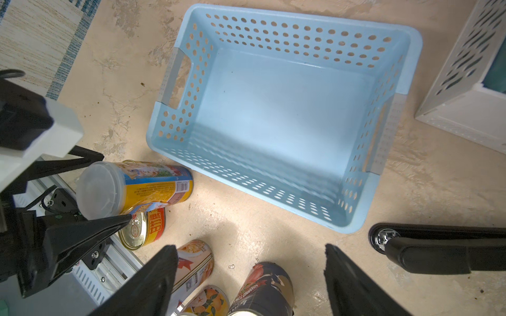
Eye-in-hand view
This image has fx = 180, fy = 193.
In the wrist-mounted camera's picture, how far above or below the tool's aim does the basket at x=283, y=121 appear?
0.5cm up

In the wrist-mounted camera's picture, how far above or below the tool's aim does the dark can at x=264, y=297 appear?
13.8cm down

How far ahead along the tool axis is the basket at x=283, y=121 from the TCP?
about 22.6cm

Is the dark can at x=264, y=297 to the gripper's left or to its right?
right

Is the basket at x=283, y=121 to your left, gripper-wise? Write 1 for yes and 0 for no.
0

Determine the axial distance between the fingertips and the dark can at x=264, y=297.
about 5.2cm

